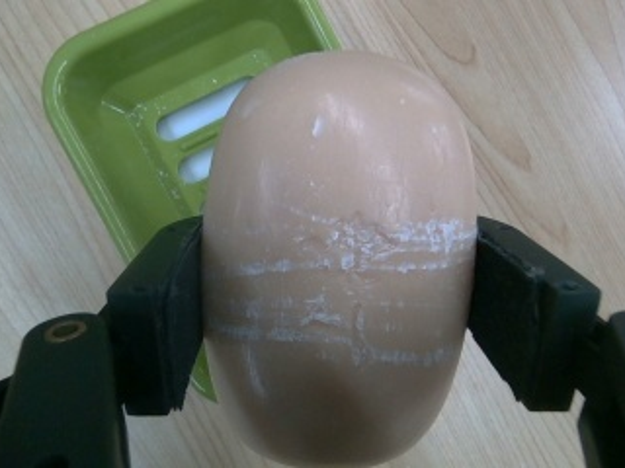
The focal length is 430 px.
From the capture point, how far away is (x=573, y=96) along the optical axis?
18.3 centimetres

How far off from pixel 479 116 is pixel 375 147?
0.121 m

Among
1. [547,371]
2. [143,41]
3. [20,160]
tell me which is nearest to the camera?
[547,371]

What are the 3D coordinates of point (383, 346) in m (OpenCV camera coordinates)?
(0.014, 0.021, 0.081)

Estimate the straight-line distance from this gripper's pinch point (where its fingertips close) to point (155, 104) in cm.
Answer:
9.5

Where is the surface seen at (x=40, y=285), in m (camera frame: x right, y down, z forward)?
(-0.103, 0.020, 0.159)

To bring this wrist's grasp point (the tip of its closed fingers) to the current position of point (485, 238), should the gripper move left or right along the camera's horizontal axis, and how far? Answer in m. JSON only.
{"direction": "right", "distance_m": 0.027}

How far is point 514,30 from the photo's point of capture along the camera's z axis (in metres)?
0.180

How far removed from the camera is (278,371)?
0.272 feet

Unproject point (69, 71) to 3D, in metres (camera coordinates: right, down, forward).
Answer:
(-0.074, -0.050, 0.128)

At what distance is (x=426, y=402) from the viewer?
0.086 m

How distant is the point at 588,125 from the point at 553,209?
0.040m

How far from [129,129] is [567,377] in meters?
0.150

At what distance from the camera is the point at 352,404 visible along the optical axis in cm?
8.3

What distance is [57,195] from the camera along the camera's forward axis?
159 mm

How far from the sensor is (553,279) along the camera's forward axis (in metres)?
0.071

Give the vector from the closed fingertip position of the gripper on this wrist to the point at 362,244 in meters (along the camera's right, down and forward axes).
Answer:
(0.001, -0.004, -0.035)

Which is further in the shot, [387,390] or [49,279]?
[49,279]

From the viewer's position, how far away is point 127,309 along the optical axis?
66 mm

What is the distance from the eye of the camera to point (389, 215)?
7.8 cm

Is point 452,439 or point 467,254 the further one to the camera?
point 452,439

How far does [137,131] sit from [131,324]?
0.353 ft

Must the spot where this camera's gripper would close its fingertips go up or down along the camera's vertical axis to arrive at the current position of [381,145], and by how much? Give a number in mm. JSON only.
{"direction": "up", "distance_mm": 23}

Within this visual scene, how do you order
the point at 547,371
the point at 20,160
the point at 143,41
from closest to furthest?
the point at 547,371 < the point at 143,41 < the point at 20,160

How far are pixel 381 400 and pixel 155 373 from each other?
4.3 centimetres

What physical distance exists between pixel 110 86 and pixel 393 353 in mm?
130

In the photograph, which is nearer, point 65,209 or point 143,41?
point 143,41
